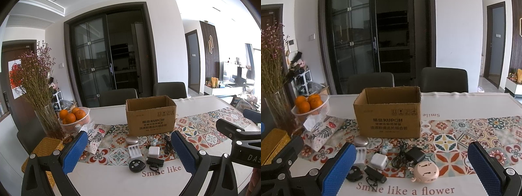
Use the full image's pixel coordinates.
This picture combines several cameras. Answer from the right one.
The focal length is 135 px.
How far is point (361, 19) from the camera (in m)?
1.431
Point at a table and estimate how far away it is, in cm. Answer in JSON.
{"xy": [475, 105], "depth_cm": 70.8}
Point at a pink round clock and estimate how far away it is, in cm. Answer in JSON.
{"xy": [427, 171], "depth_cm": 33.4}
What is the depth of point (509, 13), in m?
1.743
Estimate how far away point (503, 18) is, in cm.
223.4
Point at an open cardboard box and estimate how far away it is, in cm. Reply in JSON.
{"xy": [388, 113], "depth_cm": 44.3}
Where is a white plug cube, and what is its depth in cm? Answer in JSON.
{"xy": [379, 160], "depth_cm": 38.0}
